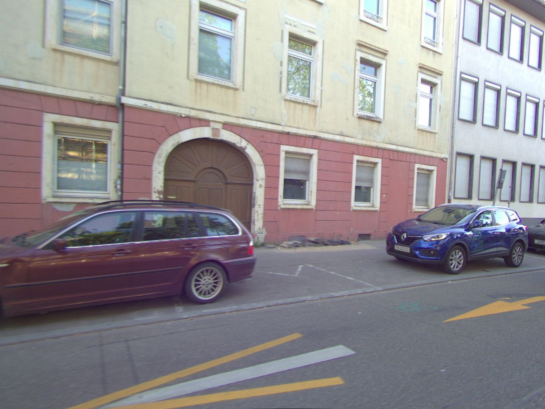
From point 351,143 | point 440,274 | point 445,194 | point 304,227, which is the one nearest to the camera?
point 440,274

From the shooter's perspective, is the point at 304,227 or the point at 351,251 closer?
the point at 351,251

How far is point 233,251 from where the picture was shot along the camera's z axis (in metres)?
5.37

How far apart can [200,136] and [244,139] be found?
124 centimetres

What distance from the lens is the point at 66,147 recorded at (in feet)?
38.8

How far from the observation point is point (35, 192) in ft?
25.4

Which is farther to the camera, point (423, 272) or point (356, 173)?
point (356, 173)

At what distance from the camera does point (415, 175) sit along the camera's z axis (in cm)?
1388

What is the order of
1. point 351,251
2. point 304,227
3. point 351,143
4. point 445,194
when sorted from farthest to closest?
point 445,194 → point 351,143 → point 304,227 → point 351,251

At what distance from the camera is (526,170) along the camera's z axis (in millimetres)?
17728

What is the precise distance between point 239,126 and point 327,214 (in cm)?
415

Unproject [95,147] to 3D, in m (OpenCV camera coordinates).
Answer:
(-6.20, -1.91, 12.26)

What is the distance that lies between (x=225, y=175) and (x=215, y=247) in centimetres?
493

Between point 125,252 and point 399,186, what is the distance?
36.7 ft

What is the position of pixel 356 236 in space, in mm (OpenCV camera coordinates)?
(3131, 1134, 12257)

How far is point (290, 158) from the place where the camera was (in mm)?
10902

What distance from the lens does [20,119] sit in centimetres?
757

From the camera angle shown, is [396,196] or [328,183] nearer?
[328,183]

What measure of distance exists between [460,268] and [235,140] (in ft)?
22.4

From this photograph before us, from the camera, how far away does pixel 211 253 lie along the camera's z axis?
16.8 ft

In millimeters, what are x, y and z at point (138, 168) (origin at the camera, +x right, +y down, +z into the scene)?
(-3281, -849, 8539)

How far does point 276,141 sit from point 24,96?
6091 millimetres

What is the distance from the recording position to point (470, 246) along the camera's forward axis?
26.0 feet
